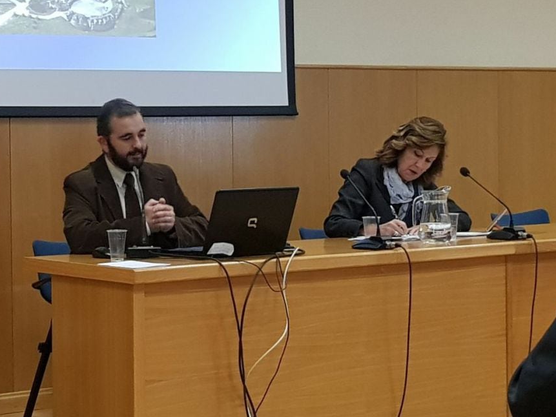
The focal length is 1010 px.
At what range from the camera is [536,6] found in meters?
6.15

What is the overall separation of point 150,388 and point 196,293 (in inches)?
12.5

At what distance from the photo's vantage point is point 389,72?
5628 mm

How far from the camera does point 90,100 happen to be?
471 centimetres

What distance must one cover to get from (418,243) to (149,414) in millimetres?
1245

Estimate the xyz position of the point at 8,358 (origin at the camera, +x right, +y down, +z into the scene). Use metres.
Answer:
(-1.24, 0.69, 4.64)

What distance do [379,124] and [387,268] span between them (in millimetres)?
2218

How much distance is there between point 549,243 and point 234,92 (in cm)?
194

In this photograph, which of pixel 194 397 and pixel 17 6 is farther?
pixel 17 6

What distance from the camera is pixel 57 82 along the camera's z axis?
4.63 m

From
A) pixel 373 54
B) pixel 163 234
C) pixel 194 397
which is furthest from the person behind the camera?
pixel 373 54

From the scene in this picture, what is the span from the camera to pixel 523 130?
237 inches

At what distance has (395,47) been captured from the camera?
5696mm

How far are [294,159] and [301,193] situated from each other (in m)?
0.19

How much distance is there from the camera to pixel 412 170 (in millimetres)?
4379

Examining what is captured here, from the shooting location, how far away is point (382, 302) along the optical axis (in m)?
3.49

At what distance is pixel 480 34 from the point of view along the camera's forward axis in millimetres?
5957

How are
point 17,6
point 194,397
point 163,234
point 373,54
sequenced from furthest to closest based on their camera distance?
1. point 373,54
2. point 17,6
3. point 163,234
4. point 194,397

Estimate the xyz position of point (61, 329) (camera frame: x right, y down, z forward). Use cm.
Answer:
(-70, 39, 328)

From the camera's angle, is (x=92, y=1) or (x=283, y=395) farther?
(x=92, y=1)

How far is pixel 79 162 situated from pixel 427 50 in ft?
7.16

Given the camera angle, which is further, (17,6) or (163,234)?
(17,6)

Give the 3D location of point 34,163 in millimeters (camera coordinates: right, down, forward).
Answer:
(-1117, -206, 4639)
